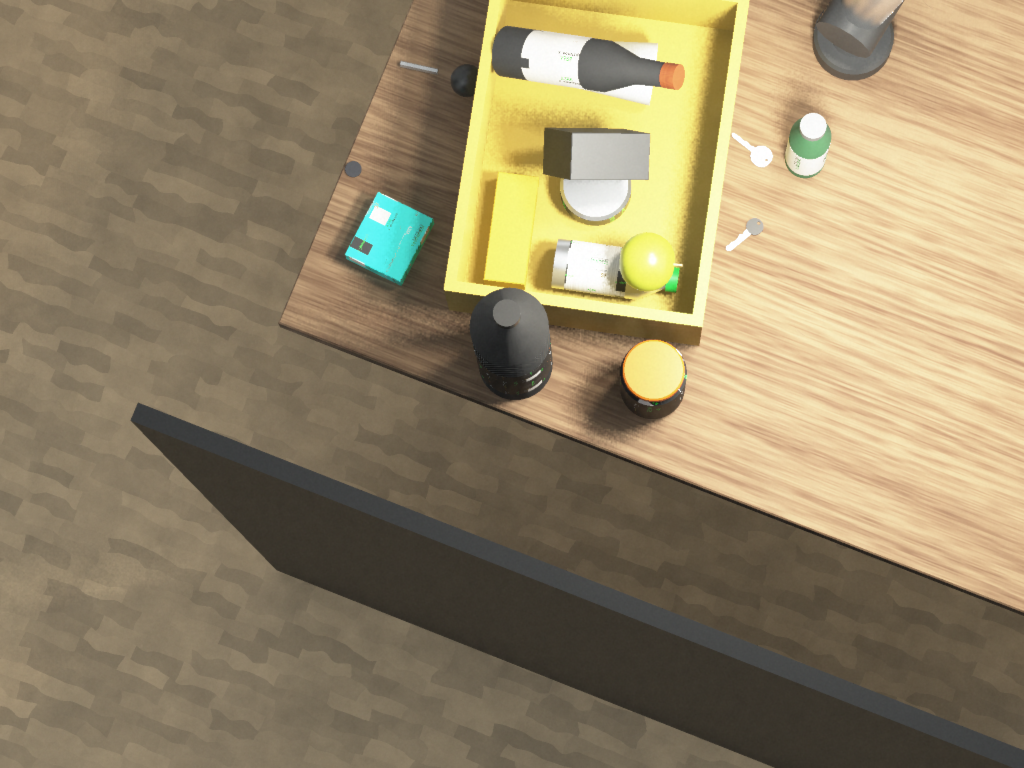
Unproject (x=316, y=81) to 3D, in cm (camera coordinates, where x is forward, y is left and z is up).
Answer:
(458.7, 29.2, 45.2)

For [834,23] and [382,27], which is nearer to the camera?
[834,23]

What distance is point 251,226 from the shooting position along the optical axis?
4553 mm

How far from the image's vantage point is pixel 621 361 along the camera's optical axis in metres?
3.64

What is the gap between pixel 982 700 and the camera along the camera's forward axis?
4399 mm

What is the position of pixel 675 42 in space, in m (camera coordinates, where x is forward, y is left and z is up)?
(3.698, -0.197, 0.411)

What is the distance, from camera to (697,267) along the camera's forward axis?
365.0cm

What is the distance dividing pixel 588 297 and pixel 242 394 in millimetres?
997

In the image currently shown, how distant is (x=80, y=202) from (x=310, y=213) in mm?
344

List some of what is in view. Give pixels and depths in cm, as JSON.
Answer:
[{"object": "bottle", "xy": [512, 343], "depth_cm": 337.4}, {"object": "ball", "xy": [464, 80], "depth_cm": 366.1}]

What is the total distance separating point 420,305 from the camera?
3656 millimetres

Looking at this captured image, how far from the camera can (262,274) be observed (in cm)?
454.0

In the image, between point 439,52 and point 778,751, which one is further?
point 778,751

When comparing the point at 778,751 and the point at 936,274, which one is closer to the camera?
the point at 936,274

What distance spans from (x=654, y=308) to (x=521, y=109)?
29.1 cm

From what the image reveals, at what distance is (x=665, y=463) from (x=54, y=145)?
1374mm

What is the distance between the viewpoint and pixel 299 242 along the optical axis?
14.915 ft

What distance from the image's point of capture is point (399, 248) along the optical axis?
3.64 meters
